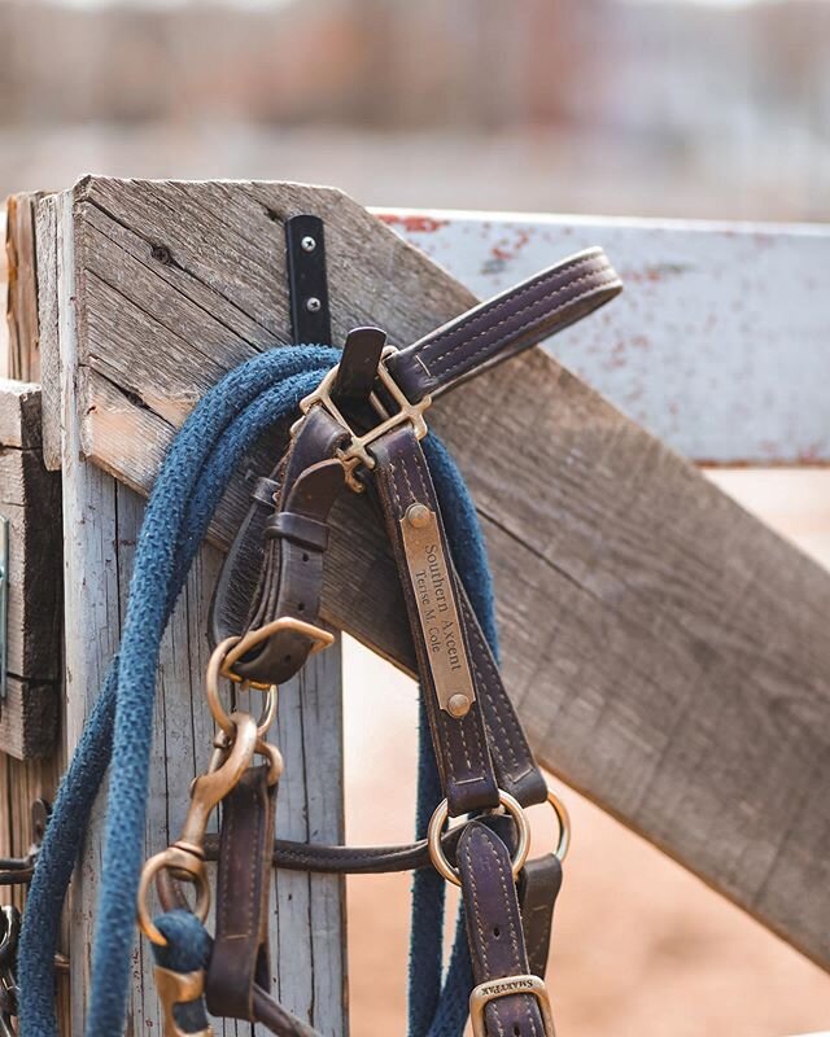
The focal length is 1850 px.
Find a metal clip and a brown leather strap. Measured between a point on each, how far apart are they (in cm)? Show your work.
Metal clip: at (197, 827), depth: about 78.2 cm
Brown leather strap: at (442, 725), depth: about 83.7 cm
Gap across the image: about 11.1 cm
Depth gap = 83.7 - 78.2 = 5.5 cm
Straight-line distance = sqrt(gap across the image^2 + depth gap^2) = sqrt(11.1^2 + 5.5^2) = 12.4 cm
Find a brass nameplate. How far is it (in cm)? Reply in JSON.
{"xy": [437, 611], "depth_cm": 84.2}
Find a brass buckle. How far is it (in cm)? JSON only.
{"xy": [379, 429], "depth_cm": 84.1}
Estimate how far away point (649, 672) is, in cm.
100.1
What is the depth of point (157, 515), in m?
0.81
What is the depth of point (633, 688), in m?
0.99
